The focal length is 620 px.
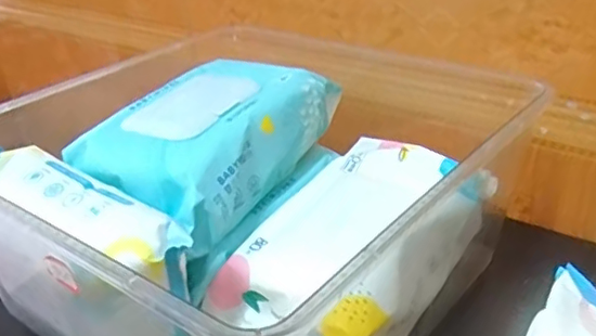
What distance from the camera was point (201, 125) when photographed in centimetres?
41.9

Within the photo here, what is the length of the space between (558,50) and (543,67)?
0.018 meters

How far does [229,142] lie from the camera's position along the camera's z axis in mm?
404

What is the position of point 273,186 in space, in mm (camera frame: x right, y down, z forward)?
(-18, 14, 458)

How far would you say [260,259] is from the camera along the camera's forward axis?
398 mm

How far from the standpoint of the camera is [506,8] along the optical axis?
0.475 meters

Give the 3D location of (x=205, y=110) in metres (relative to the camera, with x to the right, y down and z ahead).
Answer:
(-0.065, -0.040, 0.434)

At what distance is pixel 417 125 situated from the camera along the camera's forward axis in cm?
57.8

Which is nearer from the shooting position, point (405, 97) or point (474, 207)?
point (474, 207)

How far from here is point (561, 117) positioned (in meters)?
0.481

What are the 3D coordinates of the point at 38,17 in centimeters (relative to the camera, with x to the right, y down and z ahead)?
(-44.5, -25.8, 106.8)

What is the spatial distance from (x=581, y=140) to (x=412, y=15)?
0.556 ft

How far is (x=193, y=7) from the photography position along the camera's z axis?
0.710 metres

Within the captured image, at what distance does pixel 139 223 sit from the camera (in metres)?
0.337

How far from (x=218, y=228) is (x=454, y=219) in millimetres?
156

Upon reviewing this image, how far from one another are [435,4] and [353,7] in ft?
0.261

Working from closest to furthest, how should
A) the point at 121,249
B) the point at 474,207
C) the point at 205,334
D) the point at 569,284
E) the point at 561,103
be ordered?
the point at 205,334, the point at 569,284, the point at 121,249, the point at 474,207, the point at 561,103

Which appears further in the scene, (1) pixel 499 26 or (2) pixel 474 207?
(1) pixel 499 26

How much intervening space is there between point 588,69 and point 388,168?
6.43 inches

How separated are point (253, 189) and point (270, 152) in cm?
2.9

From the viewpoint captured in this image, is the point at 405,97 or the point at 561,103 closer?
the point at 561,103

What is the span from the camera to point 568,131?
1.591 ft

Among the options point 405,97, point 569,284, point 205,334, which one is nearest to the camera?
point 205,334
